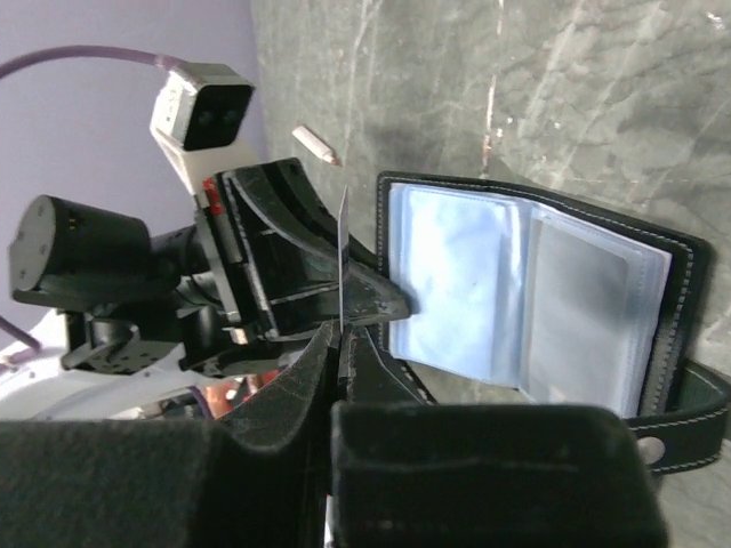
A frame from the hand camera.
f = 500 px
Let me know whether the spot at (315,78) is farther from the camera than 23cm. yep
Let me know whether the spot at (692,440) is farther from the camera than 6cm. yep
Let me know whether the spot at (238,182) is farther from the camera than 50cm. nope
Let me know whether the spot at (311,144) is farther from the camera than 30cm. yep
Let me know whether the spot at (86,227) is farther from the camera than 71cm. nope
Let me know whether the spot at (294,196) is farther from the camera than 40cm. nope
